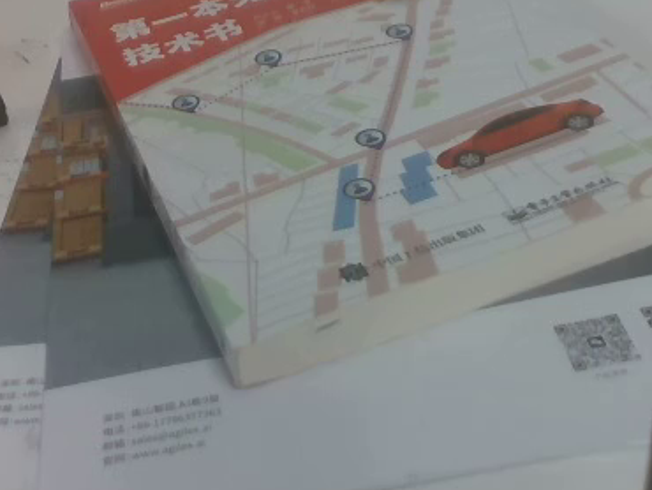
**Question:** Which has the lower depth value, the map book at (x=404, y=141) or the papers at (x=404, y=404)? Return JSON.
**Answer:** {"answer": "papers"}

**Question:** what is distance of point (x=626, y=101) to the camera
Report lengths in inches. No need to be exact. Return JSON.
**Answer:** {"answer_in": 14}

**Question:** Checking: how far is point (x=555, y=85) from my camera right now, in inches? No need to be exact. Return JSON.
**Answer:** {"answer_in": 15}

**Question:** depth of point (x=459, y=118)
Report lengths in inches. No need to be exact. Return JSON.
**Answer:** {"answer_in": 14}

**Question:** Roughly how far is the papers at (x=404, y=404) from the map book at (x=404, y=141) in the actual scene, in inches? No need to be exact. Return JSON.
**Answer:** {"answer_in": 4}

